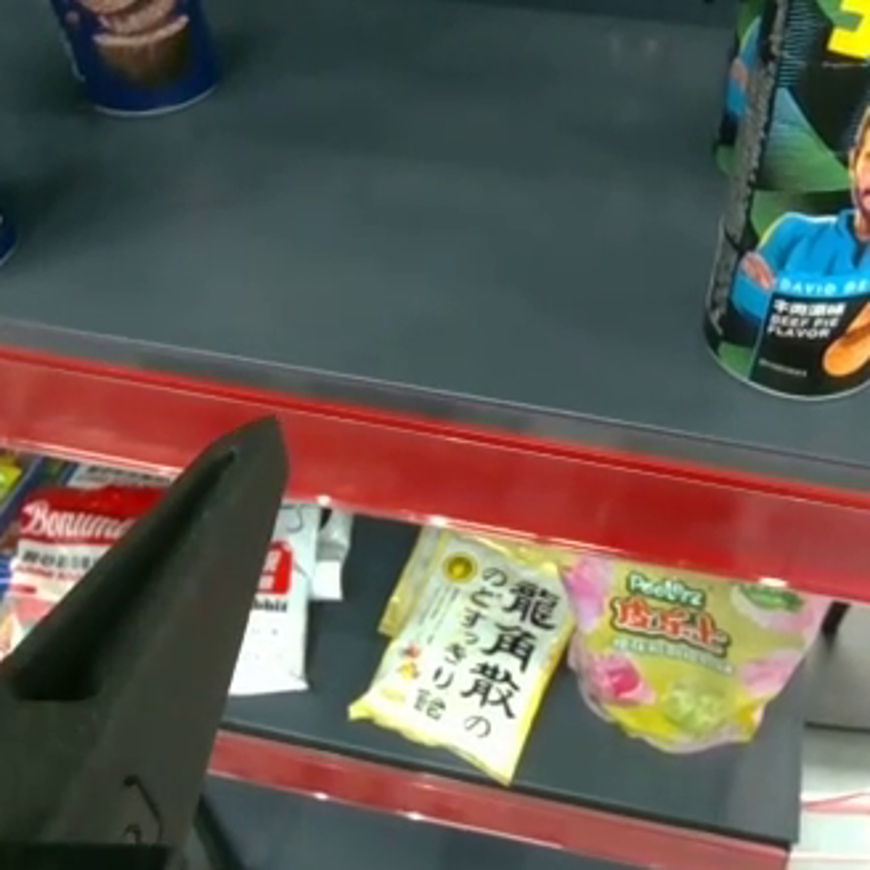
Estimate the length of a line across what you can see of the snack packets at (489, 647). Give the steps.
Real span: about 14.7 cm
Edge pixels: (387, 606), (554, 674)
Span in the image = sqrt((554 - 387)^2 + (674 - 606)^2) = 180 px
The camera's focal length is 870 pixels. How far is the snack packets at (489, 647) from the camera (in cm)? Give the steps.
Distance = focal length * real span / span in the image = 870 * 14.7 / 180 = 71.0 cm
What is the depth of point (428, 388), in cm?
28.8
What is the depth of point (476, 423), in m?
0.287
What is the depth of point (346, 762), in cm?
64.7
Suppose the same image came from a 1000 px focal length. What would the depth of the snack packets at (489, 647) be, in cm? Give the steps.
Distance = focal length * real span / span in the image = 1000 * 14.7 / 180 = 81.7 cm
